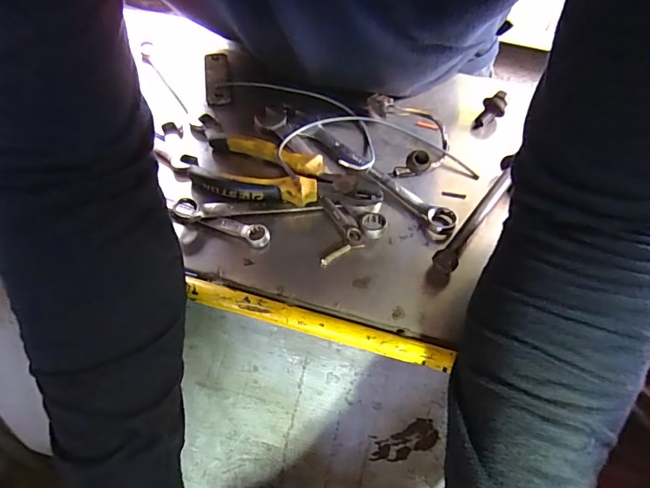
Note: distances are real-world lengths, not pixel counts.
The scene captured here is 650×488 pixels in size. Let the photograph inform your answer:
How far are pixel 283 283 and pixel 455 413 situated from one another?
0.474ft

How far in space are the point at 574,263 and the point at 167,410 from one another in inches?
10.03

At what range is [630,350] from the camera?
0.25 meters

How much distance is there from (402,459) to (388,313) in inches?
5.09

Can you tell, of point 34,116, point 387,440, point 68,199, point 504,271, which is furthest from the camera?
point 387,440

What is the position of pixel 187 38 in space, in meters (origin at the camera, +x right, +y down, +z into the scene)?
(-0.168, -0.252, 0.534)

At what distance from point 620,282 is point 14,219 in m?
0.34

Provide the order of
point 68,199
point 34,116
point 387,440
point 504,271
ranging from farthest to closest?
1. point 387,440
2. point 504,271
3. point 68,199
4. point 34,116

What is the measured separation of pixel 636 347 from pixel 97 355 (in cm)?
30.0

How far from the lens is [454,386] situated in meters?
0.29

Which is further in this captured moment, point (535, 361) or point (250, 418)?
point (250, 418)

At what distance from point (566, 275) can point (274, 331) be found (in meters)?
0.20

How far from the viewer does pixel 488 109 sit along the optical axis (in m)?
0.44

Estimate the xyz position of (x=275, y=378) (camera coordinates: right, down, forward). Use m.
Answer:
(-0.040, 0.109, 0.358)

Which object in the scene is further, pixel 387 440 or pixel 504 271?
pixel 387 440

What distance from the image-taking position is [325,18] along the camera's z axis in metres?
0.30

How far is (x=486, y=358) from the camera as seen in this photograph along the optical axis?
0.27m

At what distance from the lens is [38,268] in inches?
9.71

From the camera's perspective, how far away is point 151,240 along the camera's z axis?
0.28 metres

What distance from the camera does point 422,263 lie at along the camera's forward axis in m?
0.36

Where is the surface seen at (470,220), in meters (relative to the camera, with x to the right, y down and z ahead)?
(0.116, -0.019, 0.364)

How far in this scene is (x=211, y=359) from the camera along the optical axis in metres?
0.36

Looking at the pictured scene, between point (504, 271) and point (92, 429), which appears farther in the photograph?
point (504, 271)
